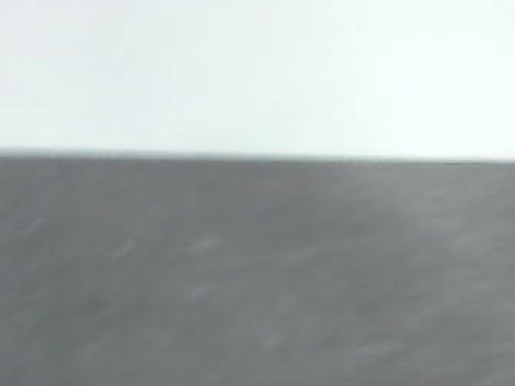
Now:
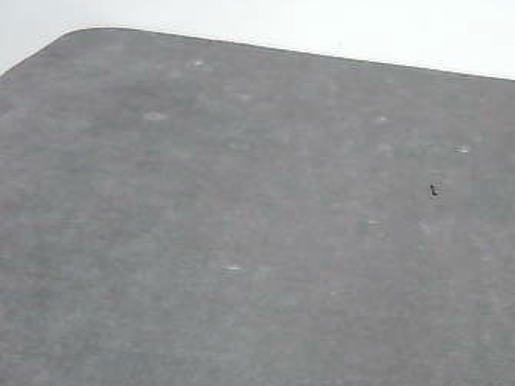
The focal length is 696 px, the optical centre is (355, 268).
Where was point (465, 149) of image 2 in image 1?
[125, 250]
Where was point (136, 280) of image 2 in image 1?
out of view
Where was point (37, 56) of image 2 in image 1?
out of view
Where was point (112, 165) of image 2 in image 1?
out of view
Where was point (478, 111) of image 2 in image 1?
[139, 200]
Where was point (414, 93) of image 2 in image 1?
[71, 186]
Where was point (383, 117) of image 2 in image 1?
[37, 224]
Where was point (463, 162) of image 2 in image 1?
[123, 266]
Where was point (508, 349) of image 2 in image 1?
out of view
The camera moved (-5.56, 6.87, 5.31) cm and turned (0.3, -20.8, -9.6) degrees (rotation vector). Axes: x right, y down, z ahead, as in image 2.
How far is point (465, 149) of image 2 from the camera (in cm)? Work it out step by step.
Same point in image 1: (125, 250)
Lens distortion: small
Corrected for the turn = (125, 250) rotated by (-0.3, 20.8, 9.6) degrees = (390, 239)
Shift in y = 239 - 149 = 90 px
Pixels from centre = 239 - 268 = -29 px
Depth = (focal length · move down - pixels from centre · move ahead) / shift = (696 · 6.87 - (-29) · 5.31) / 90 = (4781.52 - (-153.99)) / 90 = 4935.51 / 90 = 54.8 cm
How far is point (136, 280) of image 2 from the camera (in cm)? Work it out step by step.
Same point in image 1: out of view, so can't triangulate
Depth ≈ 35.5 cm
